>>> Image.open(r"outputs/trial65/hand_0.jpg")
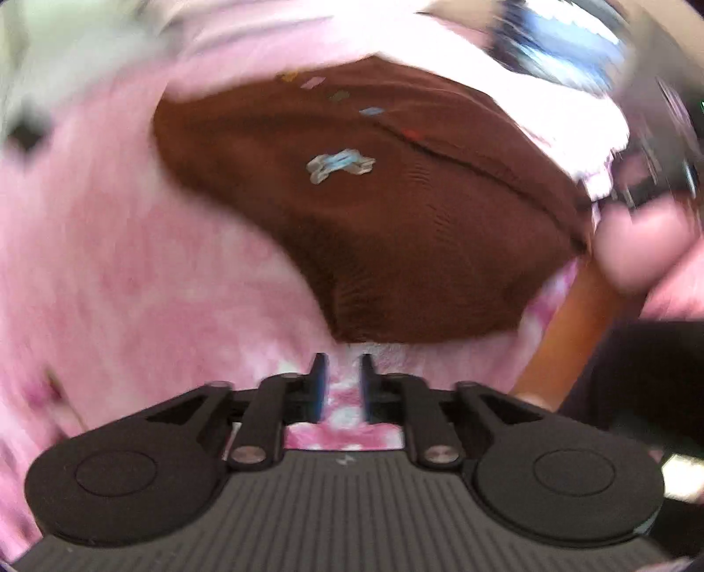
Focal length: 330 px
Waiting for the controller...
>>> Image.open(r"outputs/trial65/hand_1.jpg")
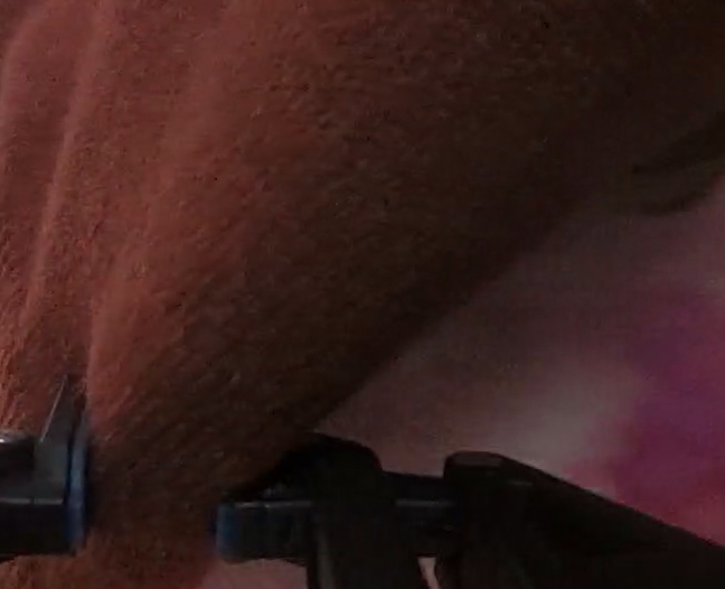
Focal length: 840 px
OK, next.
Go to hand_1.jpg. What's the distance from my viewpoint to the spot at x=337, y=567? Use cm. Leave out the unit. 8.0
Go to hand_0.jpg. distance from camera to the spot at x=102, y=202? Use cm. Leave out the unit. 24.6
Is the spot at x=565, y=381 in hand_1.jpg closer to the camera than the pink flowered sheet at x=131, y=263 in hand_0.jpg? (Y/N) Y
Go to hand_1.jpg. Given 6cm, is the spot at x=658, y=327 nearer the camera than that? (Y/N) N
